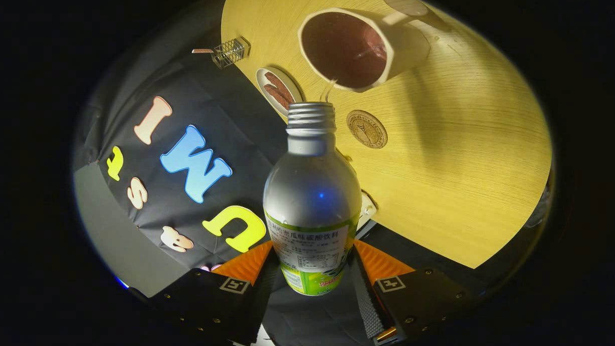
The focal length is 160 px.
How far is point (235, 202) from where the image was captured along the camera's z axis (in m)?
0.733

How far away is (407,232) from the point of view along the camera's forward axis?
0.437 meters

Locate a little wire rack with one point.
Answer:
[231, 51]

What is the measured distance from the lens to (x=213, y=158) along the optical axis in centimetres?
67.2

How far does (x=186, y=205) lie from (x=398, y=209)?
3.025ft

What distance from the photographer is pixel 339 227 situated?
0.085 meters

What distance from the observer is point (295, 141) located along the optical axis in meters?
0.086

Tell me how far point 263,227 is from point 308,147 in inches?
32.04

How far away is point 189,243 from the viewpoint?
66.4 centimetres

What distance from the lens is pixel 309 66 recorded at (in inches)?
10.18

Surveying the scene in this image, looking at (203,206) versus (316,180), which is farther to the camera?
(203,206)

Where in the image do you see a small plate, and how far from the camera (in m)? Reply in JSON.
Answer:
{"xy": [278, 92], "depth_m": 0.397}

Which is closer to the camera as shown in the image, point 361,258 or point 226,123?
point 361,258

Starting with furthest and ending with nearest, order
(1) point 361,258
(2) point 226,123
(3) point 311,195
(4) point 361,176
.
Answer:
1. (2) point 226,123
2. (4) point 361,176
3. (1) point 361,258
4. (3) point 311,195

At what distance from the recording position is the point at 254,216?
0.765 m

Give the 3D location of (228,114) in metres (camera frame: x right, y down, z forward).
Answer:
(-0.383, -0.319, 0.663)

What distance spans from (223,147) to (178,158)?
26.0cm

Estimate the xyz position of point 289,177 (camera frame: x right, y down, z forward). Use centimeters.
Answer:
(-0.9, 0.3, 8.4)

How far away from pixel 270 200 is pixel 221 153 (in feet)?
2.357
